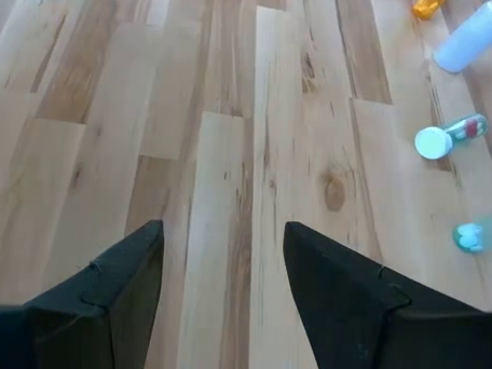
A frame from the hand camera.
grip width for the cap located at (x=432, y=138) ... 28 mm
the cap located at (x=432, y=138) camera range ... 293 mm
